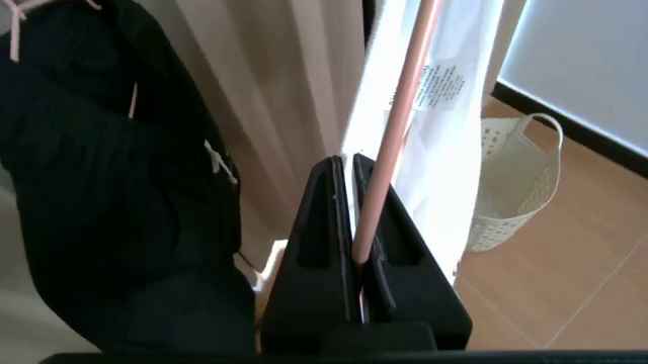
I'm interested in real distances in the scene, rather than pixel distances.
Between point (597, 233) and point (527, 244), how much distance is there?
0.834 feet

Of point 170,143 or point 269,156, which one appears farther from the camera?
point 269,156

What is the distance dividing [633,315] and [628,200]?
17.61 inches

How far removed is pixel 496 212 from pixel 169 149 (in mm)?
1144

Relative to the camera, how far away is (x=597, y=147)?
4.233 feet

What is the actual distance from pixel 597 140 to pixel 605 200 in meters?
0.24

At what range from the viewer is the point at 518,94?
143.2cm

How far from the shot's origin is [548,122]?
42.22 inches

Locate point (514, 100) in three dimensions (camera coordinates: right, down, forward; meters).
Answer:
(0.865, -0.369, 1.462)

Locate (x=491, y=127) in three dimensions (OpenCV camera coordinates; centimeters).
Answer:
(59.5, -19.2, 114.7)

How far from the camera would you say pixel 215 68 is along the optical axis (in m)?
0.67

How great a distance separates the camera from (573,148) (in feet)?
4.53

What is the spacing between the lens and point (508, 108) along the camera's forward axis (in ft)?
4.88

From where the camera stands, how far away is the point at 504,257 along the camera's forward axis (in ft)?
3.90

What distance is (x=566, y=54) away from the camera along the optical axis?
3.894 feet

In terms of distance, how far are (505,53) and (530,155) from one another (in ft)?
1.76

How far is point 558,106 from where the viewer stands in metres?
1.32

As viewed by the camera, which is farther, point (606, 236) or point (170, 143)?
point (606, 236)

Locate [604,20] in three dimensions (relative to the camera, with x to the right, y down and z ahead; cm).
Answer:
(90.5, -51.9, 104.1)

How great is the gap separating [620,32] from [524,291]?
2.916ft

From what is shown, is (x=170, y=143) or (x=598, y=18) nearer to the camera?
(x=170, y=143)
